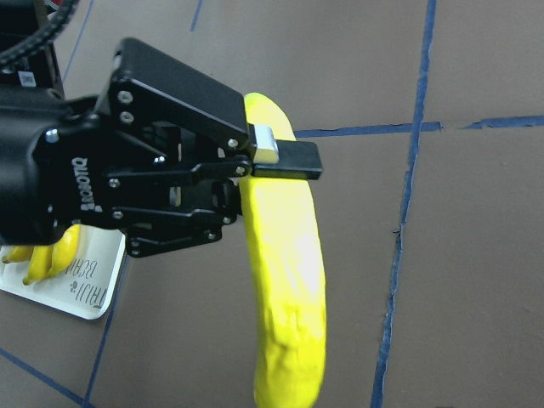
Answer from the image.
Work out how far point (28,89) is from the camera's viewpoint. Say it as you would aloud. Nineteen centimetres.
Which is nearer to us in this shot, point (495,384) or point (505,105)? Point (495,384).
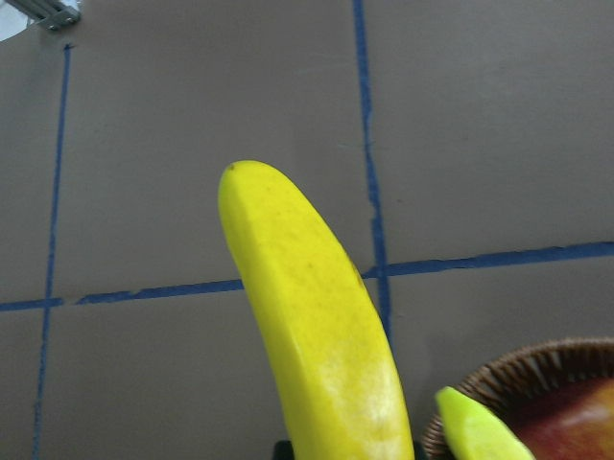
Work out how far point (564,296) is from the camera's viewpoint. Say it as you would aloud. Thirty-two centimetres.
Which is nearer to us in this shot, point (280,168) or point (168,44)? Point (280,168).
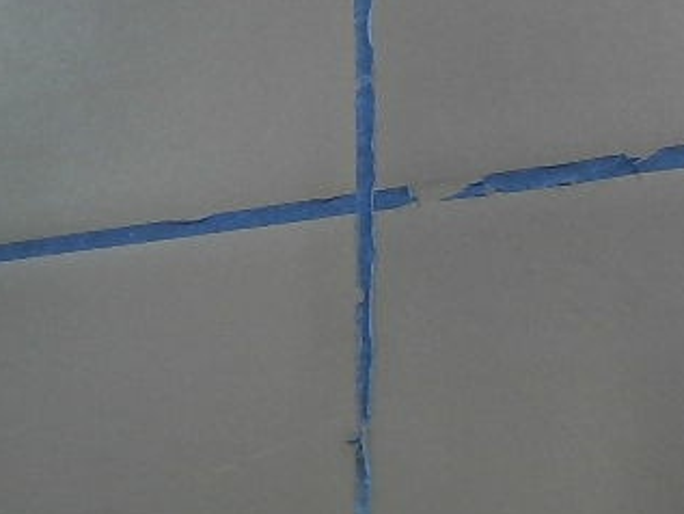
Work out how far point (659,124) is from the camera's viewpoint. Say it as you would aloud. Forty-one centimetres.
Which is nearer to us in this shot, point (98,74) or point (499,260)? Point (499,260).
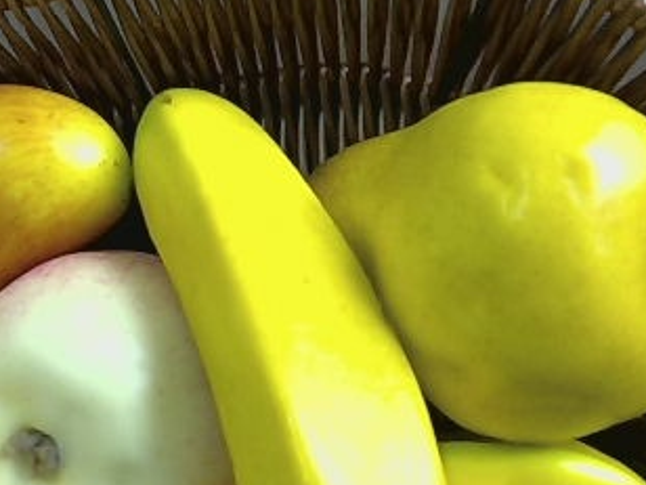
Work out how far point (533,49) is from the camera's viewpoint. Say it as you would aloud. Twenty-four centimetres.
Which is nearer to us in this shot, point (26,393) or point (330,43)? Point (26,393).
